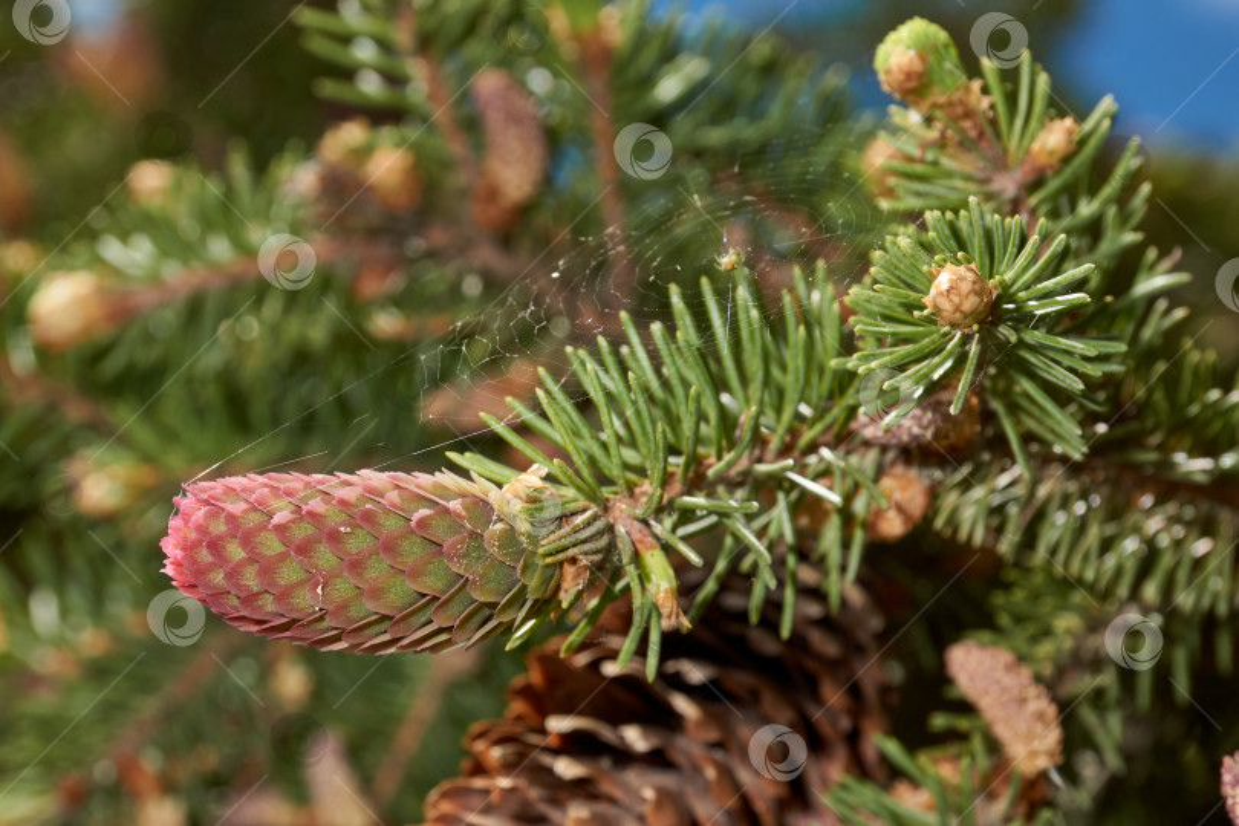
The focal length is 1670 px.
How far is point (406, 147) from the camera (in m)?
0.299
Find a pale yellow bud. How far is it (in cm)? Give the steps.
Position in the image: (69, 309)
Endpoints: (31, 328), (109, 292)
Span in pixels = √((109 − 31)² + (328 − 292)²) = 86 px
Physical span ≈ 1.6 cm
Depth = focal length × physical span ÷ span in pixels = 1670 × 1.6 ÷ 86 = 31.1 cm
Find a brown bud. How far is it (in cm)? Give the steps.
Position in the image: (507, 150)
Endpoints: (505, 230), (507, 72)
Span in pixels = √((507 − 505)² + (230 − 72)²) = 158 px
Physical span ≈ 2.7 cm
Depth = focal length × physical span ÷ span in pixels = 1670 × 2.7 ÷ 158 = 28.5 cm
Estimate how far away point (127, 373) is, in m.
0.331
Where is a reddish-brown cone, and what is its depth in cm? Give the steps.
Position in the image: (364, 557)
Endpoints: (165, 551), (560, 566)
Span in pixels = √((560 − 165)² + (566 − 551)²) = 395 px
Physical span ≈ 4.3 cm
Depth = focal length × physical span ÷ span in pixels = 1670 × 4.3 ÷ 395 = 18.2 cm
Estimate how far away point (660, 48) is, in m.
0.295
